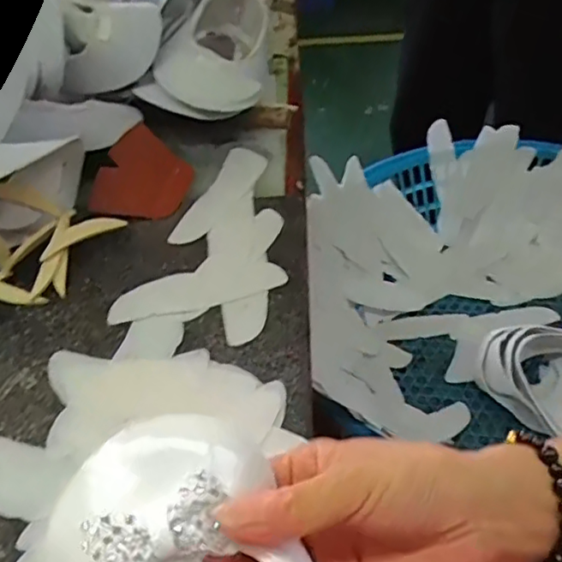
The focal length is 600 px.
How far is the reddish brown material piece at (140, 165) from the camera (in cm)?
54.4
